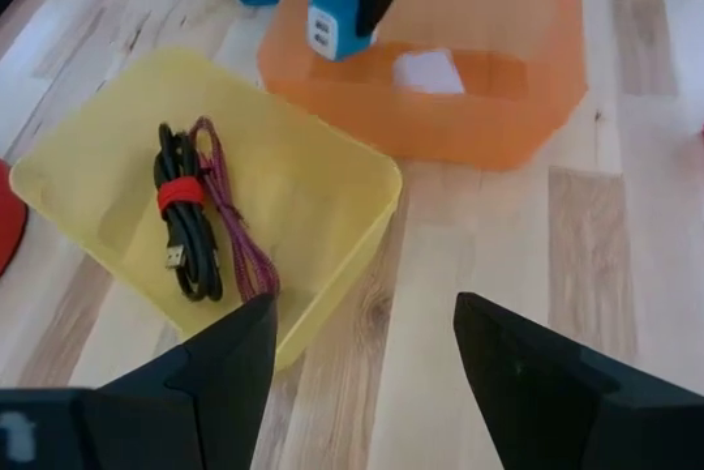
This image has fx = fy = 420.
How far left/right must the TCP travel to sit in line with the orange bin near 513,39? A rough figure will do. Tell me briefly.
I'd say 5 in to the right.
From the tips of the fingers, how far forward along the approach axis is the orange bin near 513,39? A rough figure will do. Tell me briefly.
Looks like 11 in.
Tell me how much farther the gripper must advance to line up with the yellow bin near 316,183. A rough figure will do. Tell me briefly.
Something like 7 in.
